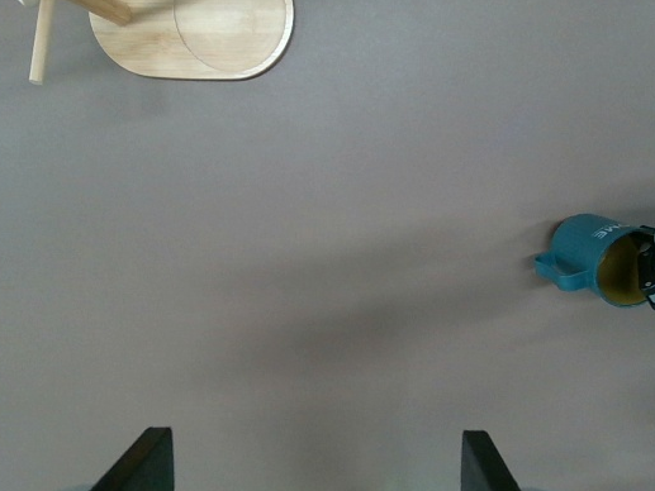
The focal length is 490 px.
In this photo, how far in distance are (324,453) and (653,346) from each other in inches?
17.60

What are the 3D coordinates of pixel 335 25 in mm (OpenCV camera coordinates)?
(9, -238, 533)

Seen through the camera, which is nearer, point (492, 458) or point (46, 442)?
point (492, 458)

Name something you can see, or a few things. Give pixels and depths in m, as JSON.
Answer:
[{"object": "teal cup", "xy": [601, 262], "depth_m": 0.466}]

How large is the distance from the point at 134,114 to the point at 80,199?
12.2 centimetres

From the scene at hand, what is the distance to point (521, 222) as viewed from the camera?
22.48 inches

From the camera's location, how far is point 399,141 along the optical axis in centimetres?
55.7

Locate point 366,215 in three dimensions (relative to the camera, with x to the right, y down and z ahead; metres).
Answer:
(0.047, -0.035, 0.578)

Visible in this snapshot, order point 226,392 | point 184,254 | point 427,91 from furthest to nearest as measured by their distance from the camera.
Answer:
point 226,392 → point 184,254 → point 427,91

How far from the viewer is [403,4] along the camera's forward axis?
525 mm

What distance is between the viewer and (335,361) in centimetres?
62.3

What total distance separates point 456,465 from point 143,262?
0.486 meters

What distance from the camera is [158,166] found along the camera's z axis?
57.7cm

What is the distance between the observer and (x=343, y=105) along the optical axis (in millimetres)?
552

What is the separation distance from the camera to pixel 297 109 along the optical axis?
555 millimetres

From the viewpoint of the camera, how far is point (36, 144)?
1.898ft

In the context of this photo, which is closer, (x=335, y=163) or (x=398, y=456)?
(x=335, y=163)

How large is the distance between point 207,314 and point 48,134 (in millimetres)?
275
